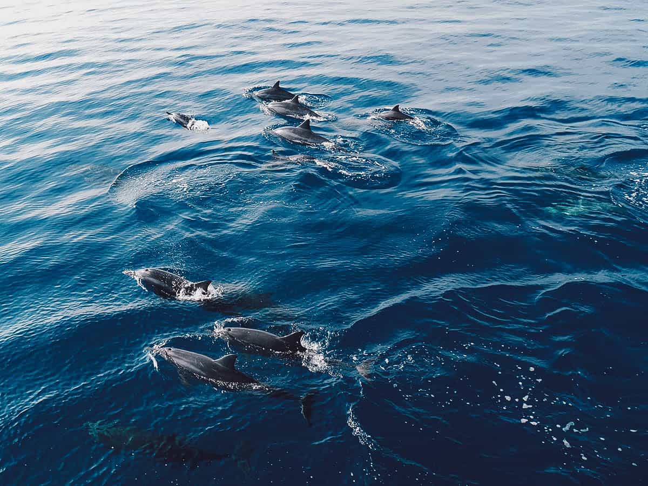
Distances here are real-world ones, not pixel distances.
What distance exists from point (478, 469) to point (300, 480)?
3795 mm

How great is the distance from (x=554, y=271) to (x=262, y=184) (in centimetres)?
1262

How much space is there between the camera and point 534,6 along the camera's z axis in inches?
2729

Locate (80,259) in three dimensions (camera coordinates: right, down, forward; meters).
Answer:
(-9.28, 0.63, 18.48)

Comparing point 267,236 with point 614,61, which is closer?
point 267,236

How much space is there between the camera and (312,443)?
10969 mm

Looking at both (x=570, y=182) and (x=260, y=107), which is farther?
(x=260, y=107)

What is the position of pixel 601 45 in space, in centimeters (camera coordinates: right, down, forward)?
(2671, -1906, 4666)

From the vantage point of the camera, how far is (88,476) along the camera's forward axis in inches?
419

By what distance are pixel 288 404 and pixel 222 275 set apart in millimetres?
6180

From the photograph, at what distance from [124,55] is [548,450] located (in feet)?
180

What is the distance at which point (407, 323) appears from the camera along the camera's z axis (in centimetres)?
1428

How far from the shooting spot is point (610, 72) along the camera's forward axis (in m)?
38.0

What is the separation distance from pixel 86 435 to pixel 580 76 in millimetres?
39947

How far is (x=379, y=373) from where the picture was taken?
1257 centimetres

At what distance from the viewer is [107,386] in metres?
12.8

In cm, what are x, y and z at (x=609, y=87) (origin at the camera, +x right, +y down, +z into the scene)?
(2016, -1097, 3422)

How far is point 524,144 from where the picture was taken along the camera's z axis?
25.2m

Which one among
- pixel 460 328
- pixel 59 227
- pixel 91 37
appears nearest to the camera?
pixel 460 328

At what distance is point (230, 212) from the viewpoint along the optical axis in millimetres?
20266

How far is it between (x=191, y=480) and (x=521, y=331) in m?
9.43

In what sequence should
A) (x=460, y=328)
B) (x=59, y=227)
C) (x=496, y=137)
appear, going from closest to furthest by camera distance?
(x=460, y=328)
(x=59, y=227)
(x=496, y=137)
